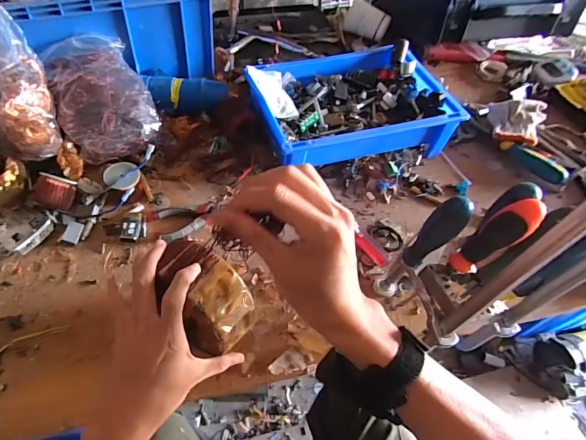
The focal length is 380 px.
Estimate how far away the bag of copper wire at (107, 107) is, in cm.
62.7
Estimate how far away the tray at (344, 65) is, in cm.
66.0
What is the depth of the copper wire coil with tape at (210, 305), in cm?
40.4
